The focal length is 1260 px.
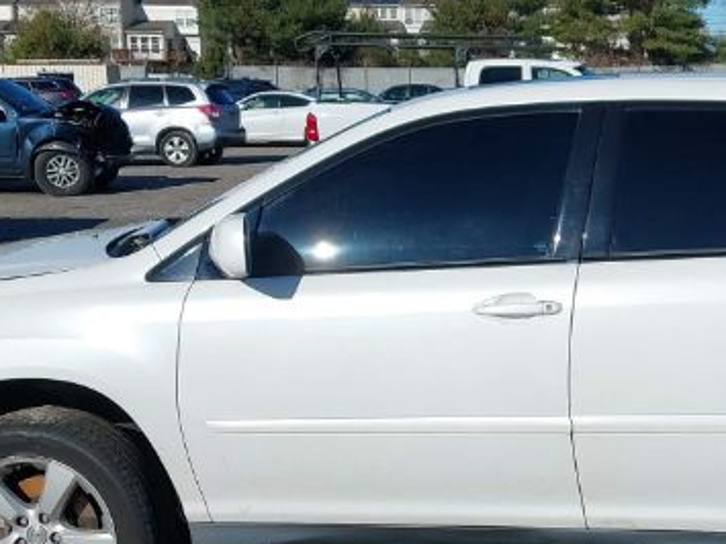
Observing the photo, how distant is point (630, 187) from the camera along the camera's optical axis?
371cm

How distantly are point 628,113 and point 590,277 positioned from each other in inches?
21.7

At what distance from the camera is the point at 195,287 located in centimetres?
391

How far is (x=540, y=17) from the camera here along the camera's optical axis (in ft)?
195

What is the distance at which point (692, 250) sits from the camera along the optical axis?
3591mm

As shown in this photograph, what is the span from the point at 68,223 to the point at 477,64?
798 cm

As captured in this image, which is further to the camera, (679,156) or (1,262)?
(1,262)

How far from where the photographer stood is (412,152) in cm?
391

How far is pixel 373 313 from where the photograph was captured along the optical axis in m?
3.71

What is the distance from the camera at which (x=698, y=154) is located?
12.1 ft

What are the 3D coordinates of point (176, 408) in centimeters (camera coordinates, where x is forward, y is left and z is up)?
(389, 55, -41)

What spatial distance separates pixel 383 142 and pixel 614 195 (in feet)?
2.42

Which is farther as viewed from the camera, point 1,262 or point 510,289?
point 1,262

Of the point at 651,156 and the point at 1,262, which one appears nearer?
the point at 651,156

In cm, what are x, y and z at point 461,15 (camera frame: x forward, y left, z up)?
(6172, -485, 1247)

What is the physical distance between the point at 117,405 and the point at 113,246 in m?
0.64

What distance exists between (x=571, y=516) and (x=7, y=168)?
1661 centimetres

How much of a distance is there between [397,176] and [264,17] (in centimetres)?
5767

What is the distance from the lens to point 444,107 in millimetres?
3923

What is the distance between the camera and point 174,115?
997 inches

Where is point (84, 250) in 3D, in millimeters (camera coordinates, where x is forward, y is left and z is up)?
(4467, 936, 69)
